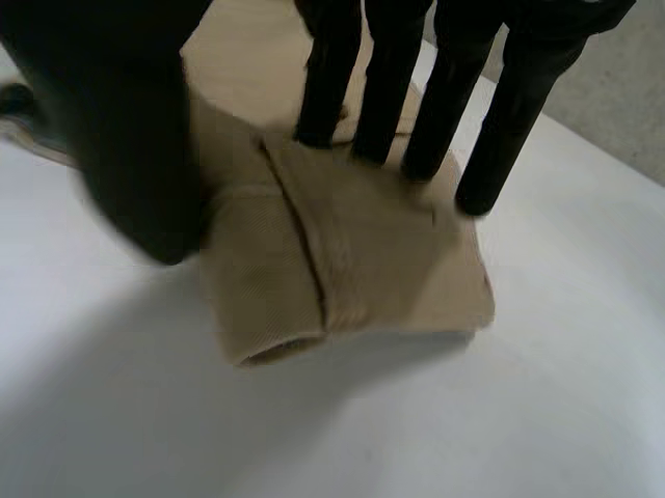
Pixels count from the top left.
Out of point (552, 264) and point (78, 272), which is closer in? point (78, 272)
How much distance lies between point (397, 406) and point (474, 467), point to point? 36 millimetres
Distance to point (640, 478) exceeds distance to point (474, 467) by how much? 26 millimetres
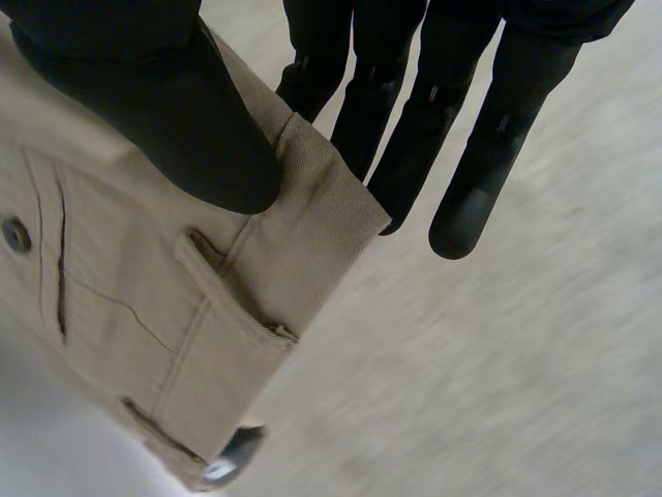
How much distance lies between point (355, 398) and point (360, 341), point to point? 66 millimetres
